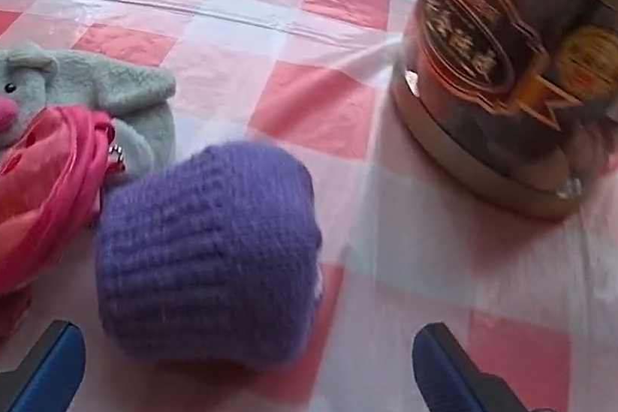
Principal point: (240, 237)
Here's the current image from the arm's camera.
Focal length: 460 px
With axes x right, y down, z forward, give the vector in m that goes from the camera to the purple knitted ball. [-0.010, 0.011, 0.113]
